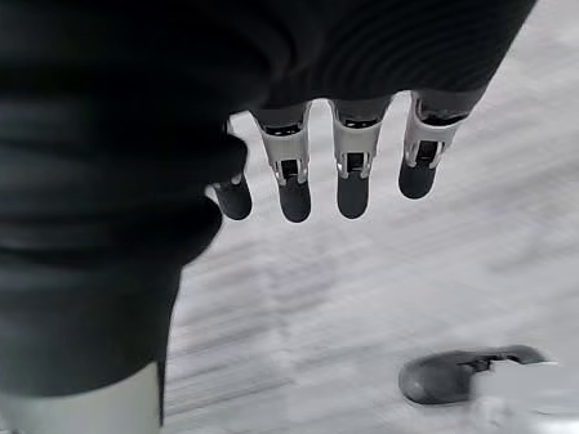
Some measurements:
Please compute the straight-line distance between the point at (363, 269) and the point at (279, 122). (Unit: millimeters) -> approx 515 millimeters
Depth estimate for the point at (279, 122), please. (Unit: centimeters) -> It's about 13.6 centimeters away.
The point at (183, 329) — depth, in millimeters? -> About 708 millimeters.
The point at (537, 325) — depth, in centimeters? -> Around 53.0 centimeters.
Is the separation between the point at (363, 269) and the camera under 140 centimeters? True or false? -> True
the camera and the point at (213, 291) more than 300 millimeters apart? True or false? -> True
